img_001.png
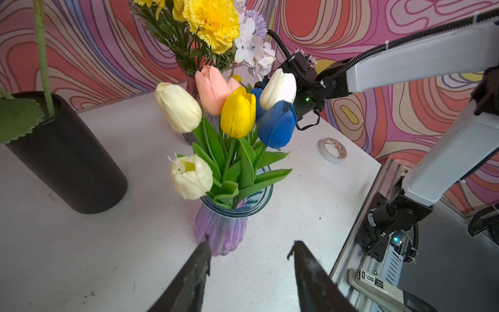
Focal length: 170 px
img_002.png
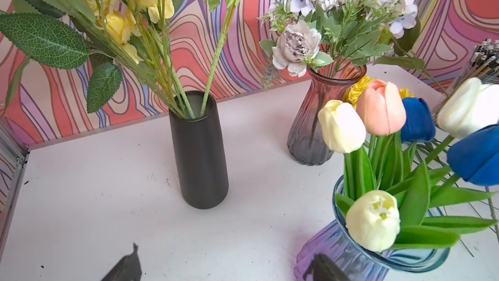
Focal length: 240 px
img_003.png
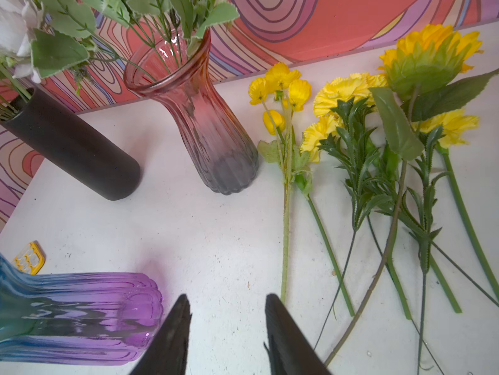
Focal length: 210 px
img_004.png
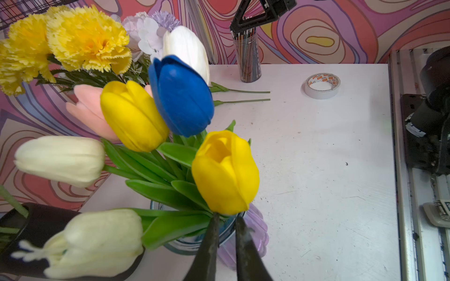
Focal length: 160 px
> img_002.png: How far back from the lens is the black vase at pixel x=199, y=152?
Roughly 0.367 meters
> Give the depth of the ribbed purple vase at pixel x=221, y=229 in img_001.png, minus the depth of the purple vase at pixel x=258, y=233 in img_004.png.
0.046 meters
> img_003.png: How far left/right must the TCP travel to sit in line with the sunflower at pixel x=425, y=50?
0.218 meters right
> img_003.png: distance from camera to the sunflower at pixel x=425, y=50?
Roughly 0.234 meters
